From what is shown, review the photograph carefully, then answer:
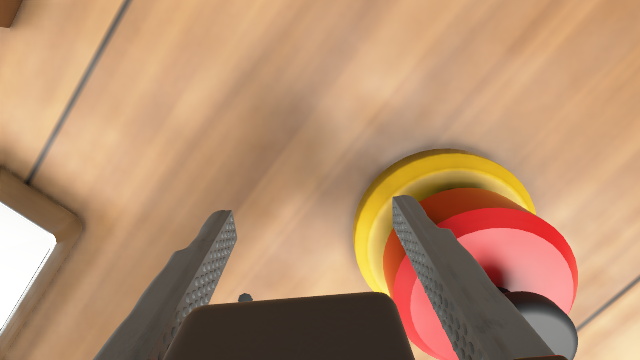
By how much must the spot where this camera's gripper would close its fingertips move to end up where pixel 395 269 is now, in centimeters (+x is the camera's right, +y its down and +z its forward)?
(4.1, 2.6, -0.3)

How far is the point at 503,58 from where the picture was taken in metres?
0.201

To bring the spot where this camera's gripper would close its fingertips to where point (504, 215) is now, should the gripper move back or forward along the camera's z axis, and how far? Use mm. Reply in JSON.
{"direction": "back", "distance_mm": 19}

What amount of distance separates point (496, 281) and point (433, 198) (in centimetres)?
5.0

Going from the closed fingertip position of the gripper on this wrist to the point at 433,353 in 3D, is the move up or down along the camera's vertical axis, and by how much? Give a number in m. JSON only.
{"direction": "down", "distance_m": 0.069}

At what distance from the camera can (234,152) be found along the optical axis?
221 mm

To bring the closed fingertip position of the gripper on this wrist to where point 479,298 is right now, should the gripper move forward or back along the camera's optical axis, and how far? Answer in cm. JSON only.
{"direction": "back", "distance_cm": 7.8}

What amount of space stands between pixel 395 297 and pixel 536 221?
7.4 cm

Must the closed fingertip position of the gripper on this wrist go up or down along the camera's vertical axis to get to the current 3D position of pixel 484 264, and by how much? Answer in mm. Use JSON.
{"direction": "down", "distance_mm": 19}

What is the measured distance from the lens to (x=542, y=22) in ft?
0.640

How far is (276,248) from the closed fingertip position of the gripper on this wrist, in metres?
0.083

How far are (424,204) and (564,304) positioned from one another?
78mm

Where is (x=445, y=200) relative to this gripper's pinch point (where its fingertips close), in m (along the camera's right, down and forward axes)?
(0.069, -0.009, 0.003)

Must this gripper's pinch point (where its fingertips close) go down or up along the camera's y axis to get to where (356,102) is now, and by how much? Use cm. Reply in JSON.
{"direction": "up", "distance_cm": 6.9}

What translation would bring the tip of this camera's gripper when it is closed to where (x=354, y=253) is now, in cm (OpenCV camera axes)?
(2.9, 3.4, 7.1)

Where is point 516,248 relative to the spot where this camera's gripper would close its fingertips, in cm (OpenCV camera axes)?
(9.2, 1.2, -2.0)

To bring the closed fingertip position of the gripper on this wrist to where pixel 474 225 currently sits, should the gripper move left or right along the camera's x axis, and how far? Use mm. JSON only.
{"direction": "right", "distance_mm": 73}

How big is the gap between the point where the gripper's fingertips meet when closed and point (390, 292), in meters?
0.057

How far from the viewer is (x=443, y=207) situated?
0.164 meters

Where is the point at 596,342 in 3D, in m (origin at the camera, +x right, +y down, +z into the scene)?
(0.215, 0.126, 0.254)
